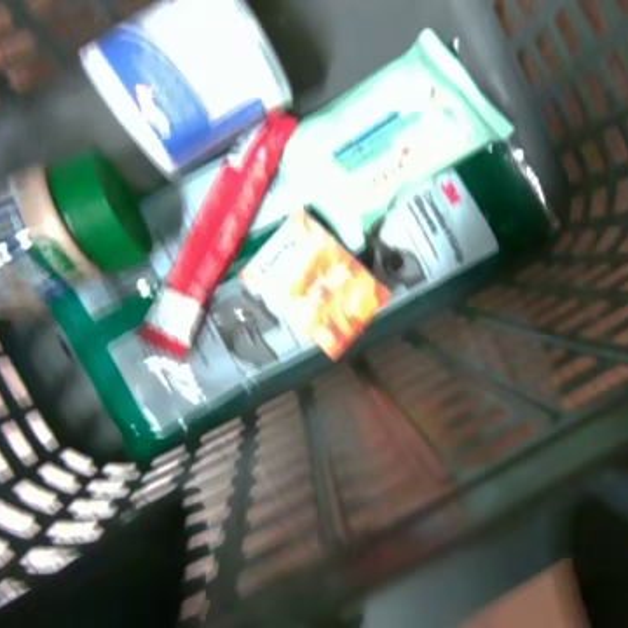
Which direction would be a mistaken instruction for sliding from the orange packet at (323, 286) over to the red tube at (220, 227) in this image, left or right?
right
On a mirror-reversed display of this view, which side of the red tube at (220, 227) would the green-lidded jar at (44, 220) show up on, left or right?
right
If the green-lidded jar at (44, 220) should be pushed toward the orange packet at (323, 286), do the fingers go on its left or right side in the camera image?
left
